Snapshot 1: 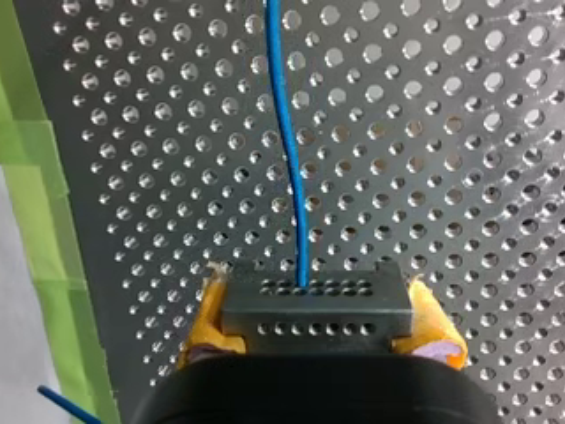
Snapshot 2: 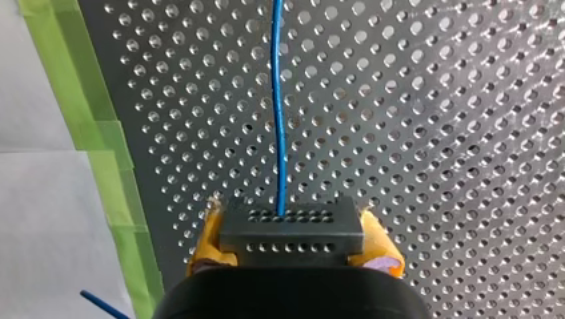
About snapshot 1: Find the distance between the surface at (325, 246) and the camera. The distance from the camera to the surface at (325, 246) comes out to 320 mm.
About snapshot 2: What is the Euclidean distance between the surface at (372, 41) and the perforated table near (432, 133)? The perforated table near (432, 133) lies at a distance from the surface at (372, 41) of about 88 mm.
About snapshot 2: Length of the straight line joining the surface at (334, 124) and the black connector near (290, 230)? Measured in 3D, the distance from the surface at (334, 124) to the black connector near (290, 230) is 224 mm.
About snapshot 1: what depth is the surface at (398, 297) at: The distance from the camera to the surface at (398, 297) comes out to 117 mm.
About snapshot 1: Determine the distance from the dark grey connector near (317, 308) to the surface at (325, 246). Taking depth into account, the dark grey connector near (317, 308) and the surface at (325, 246) are 207 mm apart.
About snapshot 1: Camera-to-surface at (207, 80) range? Judging by eye, the surface at (207, 80) is 297 mm from the camera.
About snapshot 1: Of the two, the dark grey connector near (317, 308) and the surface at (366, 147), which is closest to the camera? Between the dark grey connector near (317, 308) and the surface at (366, 147), the lens is nearest to the dark grey connector near (317, 308).
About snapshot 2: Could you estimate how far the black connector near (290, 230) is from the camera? The camera depth at the black connector near (290, 230) is 116 mm.
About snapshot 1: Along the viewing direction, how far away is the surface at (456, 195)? Relative to the camera, the surface at (456, 195) sits at a depth of 296 mm.
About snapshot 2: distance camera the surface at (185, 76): Measured from the camera, the surface at (185, 76) is 329 mm away.
